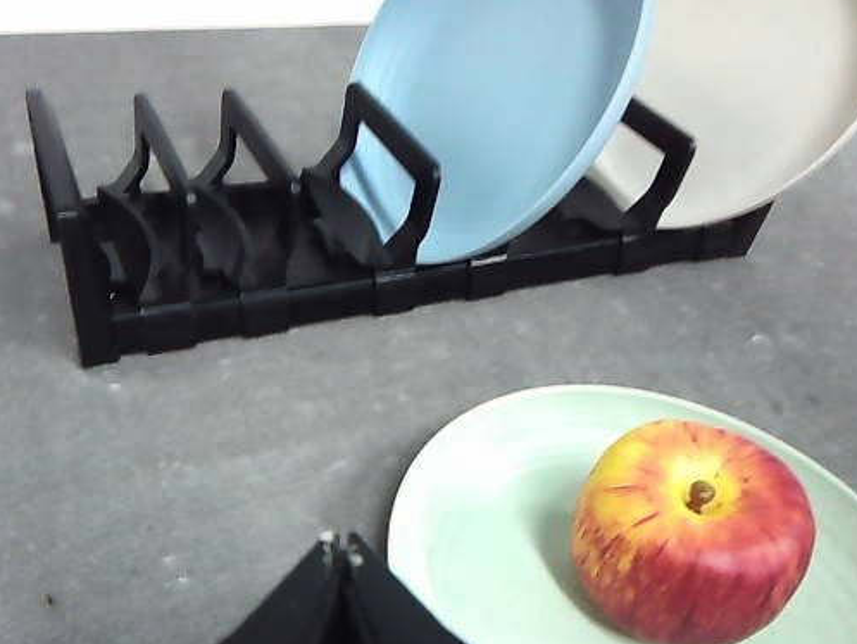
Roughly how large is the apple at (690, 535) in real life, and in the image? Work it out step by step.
Physical size ≈ 7.5 cm
Endpoints: (639, 638), (740, 436)
Size in the image = √((740 - 639)² + (638 - 436)²) = 226 px
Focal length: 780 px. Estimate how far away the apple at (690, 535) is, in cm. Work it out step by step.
Distance from the camera = focal length · physical size / size in the image = 780 · 7.5 / 226 = 25.9 cm
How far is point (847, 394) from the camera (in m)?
0.399
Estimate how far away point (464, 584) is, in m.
0.288
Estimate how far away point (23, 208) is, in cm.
44.8
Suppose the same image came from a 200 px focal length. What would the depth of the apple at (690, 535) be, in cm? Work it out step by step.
Distance from the camera = focal length · physical size / size in the image = 200 · 7.5 / 226 = 6.6 cm
